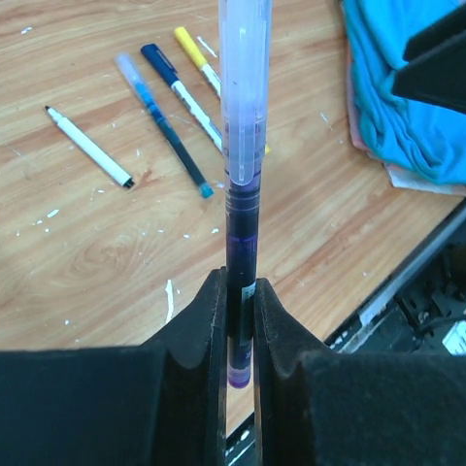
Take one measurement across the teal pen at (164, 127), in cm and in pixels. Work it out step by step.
Actual size ≈ 14.3 cm
Endpoints: (119, 54), (208, 197)
Size in the image = √((208 - 119)² + (197 - 54)²) = 168 px
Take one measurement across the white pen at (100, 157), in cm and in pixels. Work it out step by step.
Actual size ≈ 8.6 cm
Endpoints: (46, 107), (131, 186)
Size in the image = √((131 - 46)² + (186 - 107)²) = 116 px
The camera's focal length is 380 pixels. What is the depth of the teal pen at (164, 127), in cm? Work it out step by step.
Distance = focal length · actual size / size in the image = 380 · 14.3 / 168 = 32.3 cm
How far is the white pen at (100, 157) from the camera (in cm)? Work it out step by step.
Distance = focal length · actual size / size in the image = 380 · 8.6 / 116 = 28.2 cm
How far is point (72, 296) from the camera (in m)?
0.26
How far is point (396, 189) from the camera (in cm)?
43.7
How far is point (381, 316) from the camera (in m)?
0.38
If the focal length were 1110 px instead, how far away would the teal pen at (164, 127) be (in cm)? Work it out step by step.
Distance = focal length · actual size / size in the image = 1110 · 14.3 / 168 = 94.5 cm
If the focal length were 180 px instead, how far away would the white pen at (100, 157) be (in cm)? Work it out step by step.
Distance = focal length · actual size / size in the image = 180 · 8.6 / 116 = 13.3 cm
